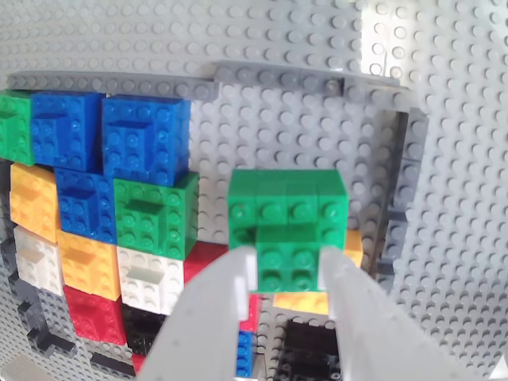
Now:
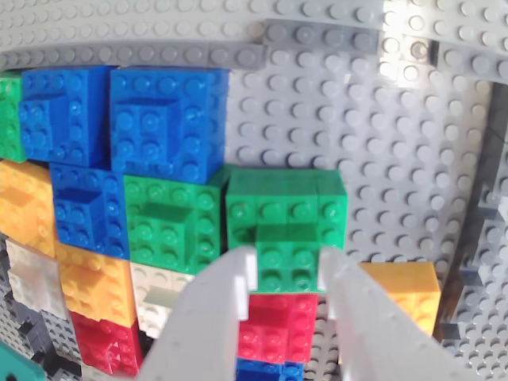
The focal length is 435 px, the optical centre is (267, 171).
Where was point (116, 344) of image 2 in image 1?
[101, 316]
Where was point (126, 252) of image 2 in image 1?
[114, 238]
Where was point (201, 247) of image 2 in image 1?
[171, 234]
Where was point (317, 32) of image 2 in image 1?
[254, 73]
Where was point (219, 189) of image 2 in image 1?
[184, 190]
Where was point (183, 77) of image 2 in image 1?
[155, 107]
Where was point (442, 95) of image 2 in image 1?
[356, 120]
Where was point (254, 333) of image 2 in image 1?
hidden
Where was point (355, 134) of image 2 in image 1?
[286, 151]
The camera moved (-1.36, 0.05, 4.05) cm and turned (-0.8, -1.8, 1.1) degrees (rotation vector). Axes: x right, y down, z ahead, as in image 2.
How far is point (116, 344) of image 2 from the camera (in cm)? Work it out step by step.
Same point in image 1: (101, 316)
Lens distortion: too large to triangulate
Estimated depth ≈ 14.9 cm
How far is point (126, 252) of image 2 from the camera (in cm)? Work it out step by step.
Same point in image 1: (114, 238)
Lens distortion: too large to triangulate
Estimated depth ≈ 13.0 cm
